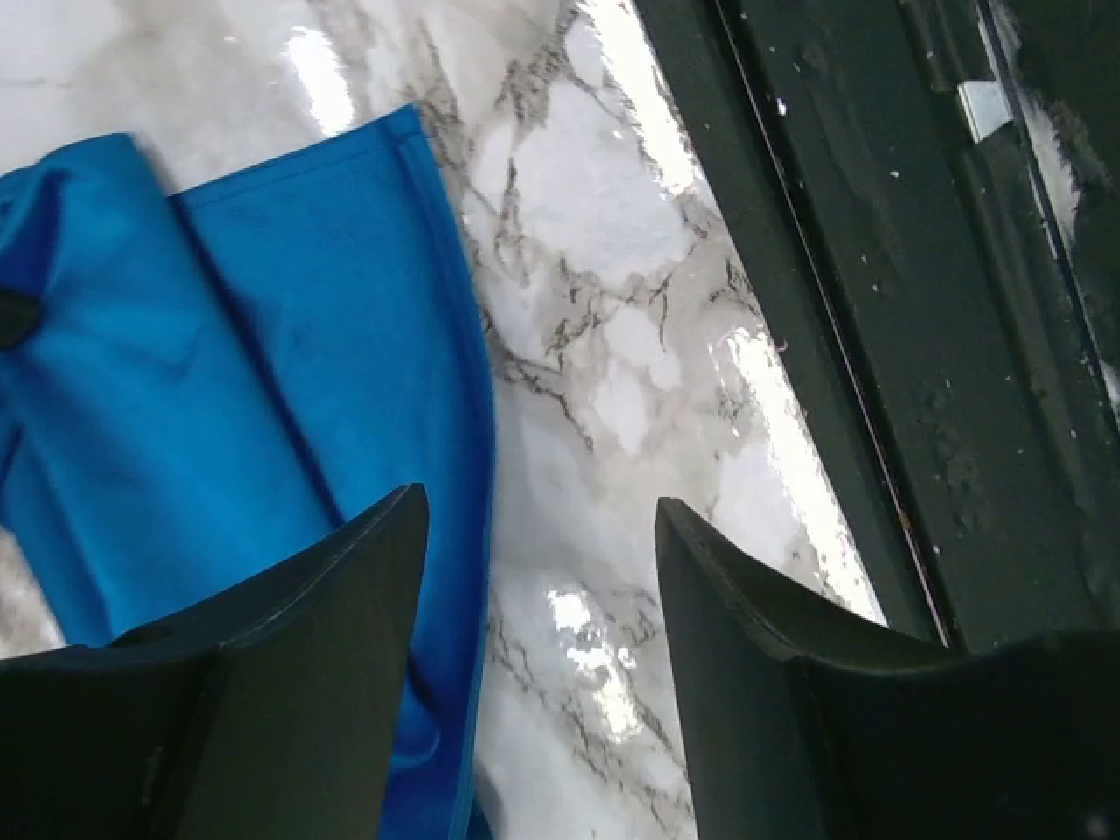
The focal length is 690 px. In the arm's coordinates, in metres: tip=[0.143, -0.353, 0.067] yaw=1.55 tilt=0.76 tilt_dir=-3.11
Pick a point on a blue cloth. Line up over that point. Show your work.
Blue cloth: pixel (254, 357)
Going straight down, the gripper lands at: (551, 471)
Offset right in the image ≈ -0.085 m
Offset up in the image ≈ 0.033 m
Image right, in the arm's axes = (cos(yaw), sin(yaw)) = (cos(1.55), sin(1.55)) = (0.021, 1.000)
Image up, in the arm's axes = (-sin(yaw), cos(yaw)) = (-1.000, 0.021)
Move = offset right × image right + offset up × image up = -0.085 × (0.021, 1.000) + 0.033 × (-1.000, 0.021) = (-0.035, -0.084) m
Goal = tip + move = (0.143, -0.353) + (-0.035, -0.084) = (0.108, -0.437) m
Length of the move = √((-0.035)² + (-0.084)²) = 0.091 m
Lined up already (within 0.02 m)? 0.091 ≥ 0.02, so no
